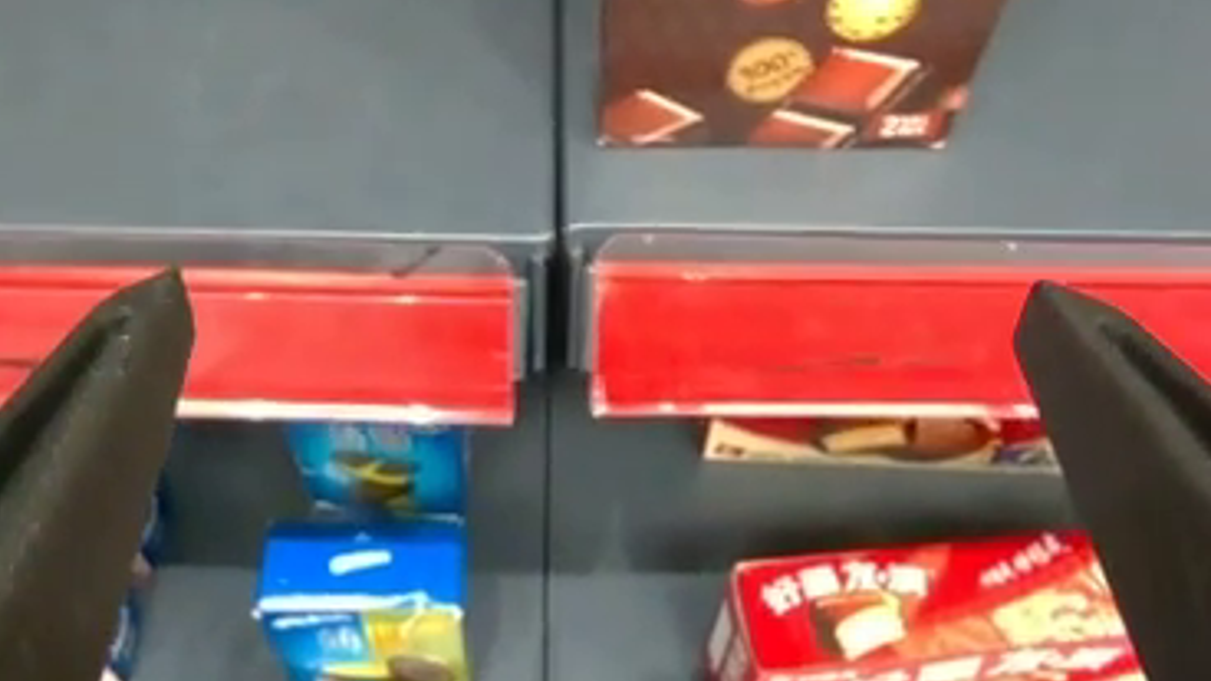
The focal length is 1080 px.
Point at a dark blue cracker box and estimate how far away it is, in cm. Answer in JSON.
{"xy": [360, 603], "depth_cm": 48.3}
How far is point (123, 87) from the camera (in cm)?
28.1
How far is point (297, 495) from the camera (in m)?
0.64
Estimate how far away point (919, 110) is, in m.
0.25
